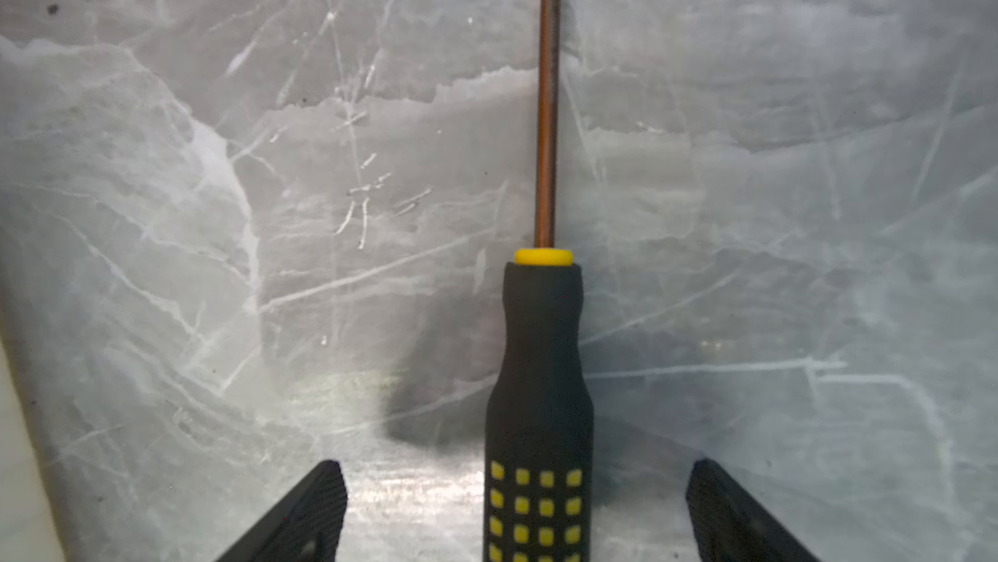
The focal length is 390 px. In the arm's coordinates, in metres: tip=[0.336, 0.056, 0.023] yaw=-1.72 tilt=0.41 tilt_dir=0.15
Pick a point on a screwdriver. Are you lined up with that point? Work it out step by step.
Screwdriver: at (537, 498)
Spot straight below the gripper: (521, 482)
Gap right in the image: about 0.005 m
Gap up in the image: about 0.005 m, ignoring height (the point only appears below the landing spot because of the viewpoint)
Image right, in the arm's axes = (cos(yaw), sin(yaw)) = (cos(-1.72), sin(-1.72)) = (-0.149, -0.989)
Image up, in the arm's axes = (-sin(yaw), cos(yaw)) = (0.989, -0.149)
Move = gap right * image right + gap up * image up = 0.005 * (-0.149, -0.989) + 0.005 * (0.989, -0.149) = (0.004, -0.006) m
New position = tip + move = (0.336, 0.056) + (0.004, -0.006) = (0.340, 0.050) m
Length of the move = sqrt(0.004^2 + (-0.006)^2) = 0.007 m
Lined up (within 0.02 m)? 0.007 < 0.02, so yes
